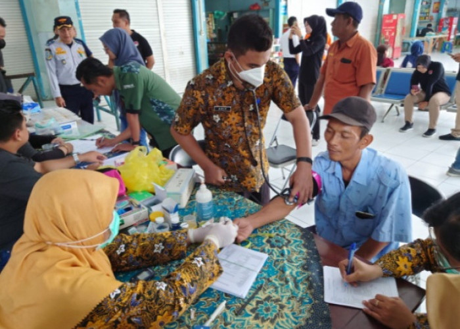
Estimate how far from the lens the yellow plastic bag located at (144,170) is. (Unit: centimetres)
176.1 cm

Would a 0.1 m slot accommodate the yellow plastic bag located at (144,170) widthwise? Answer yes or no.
no

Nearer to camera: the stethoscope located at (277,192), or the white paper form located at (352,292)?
the white paper form

